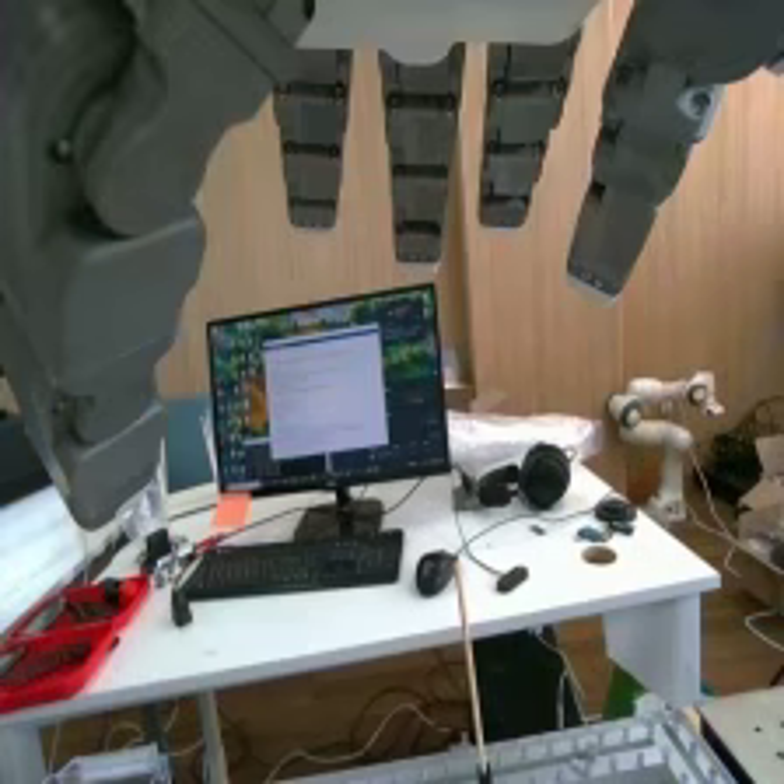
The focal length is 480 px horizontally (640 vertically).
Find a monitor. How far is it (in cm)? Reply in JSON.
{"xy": [330, 393], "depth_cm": 108.1}
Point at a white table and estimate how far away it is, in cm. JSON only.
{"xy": [316, 628], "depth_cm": 79.5}
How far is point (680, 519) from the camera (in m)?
2.50
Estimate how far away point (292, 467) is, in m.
1.09
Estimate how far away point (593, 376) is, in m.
2.58
